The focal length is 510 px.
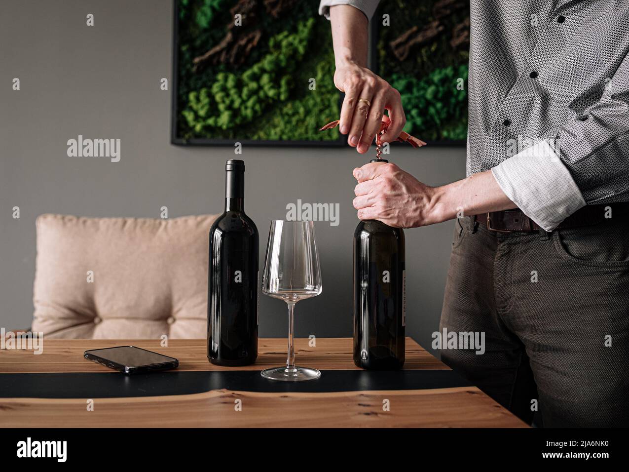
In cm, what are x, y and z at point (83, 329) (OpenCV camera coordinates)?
(-77, 31, 170)

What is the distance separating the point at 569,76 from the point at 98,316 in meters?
1.53

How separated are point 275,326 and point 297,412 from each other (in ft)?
4.40

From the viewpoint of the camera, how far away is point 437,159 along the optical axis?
2031mm

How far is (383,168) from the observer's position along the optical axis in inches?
37.4

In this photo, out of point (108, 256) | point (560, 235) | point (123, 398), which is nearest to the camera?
point (123, 398)

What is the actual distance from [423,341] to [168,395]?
1493 mm

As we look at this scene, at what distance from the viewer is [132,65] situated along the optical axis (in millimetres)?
1941

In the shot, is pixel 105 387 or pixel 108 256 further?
pixel 108 256

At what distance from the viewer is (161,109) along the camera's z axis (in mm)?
1956

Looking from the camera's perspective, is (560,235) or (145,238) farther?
(145,238)

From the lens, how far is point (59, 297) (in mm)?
1686

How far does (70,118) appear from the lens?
6.34ft

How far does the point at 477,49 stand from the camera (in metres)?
1.19

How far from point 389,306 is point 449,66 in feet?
4.83

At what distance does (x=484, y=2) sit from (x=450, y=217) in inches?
22.4

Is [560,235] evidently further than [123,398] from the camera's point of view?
Yes

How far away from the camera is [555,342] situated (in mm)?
1006

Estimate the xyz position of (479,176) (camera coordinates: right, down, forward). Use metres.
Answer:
(0.30, -0.11, 0.94)

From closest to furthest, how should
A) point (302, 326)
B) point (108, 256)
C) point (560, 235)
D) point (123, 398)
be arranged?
point (123, 398)
point (560, 235)
point (108, 256)
point (302, 326)

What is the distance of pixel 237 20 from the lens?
195cm

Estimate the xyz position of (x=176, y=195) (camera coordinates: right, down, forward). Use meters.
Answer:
(-0.53, -0.15, 1.97)

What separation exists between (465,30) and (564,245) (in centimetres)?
129
